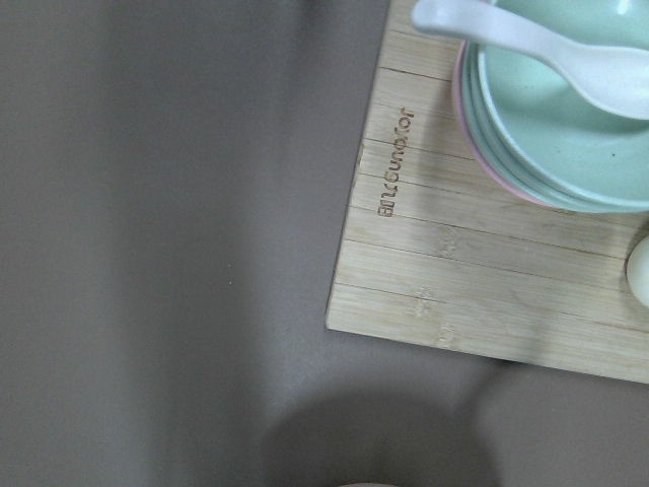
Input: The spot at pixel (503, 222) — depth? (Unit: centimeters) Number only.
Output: 31.4
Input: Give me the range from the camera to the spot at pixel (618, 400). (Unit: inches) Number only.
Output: 13.7
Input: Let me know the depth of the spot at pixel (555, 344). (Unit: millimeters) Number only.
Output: 329
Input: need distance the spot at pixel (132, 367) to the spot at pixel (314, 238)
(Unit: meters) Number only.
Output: 0.163
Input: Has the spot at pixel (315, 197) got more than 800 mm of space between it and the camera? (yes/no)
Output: No
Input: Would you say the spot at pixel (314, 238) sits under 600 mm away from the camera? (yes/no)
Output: Yes
